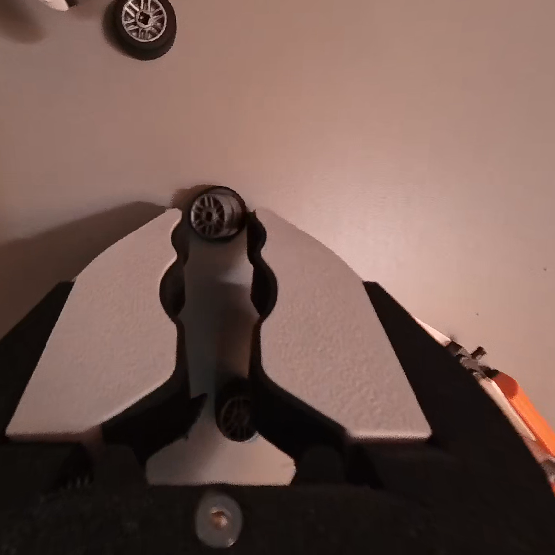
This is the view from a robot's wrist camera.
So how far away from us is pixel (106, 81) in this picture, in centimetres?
Around 12.7 centimetres.
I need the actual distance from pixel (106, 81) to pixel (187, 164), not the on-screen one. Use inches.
roughly 1.6 inches
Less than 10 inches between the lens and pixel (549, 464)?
Yes.
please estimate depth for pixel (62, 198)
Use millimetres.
Estimated at 130 millimetres.
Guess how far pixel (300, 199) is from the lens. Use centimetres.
About 15.2 centimetres.
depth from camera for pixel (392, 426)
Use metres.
Approximately 0.070 metres.
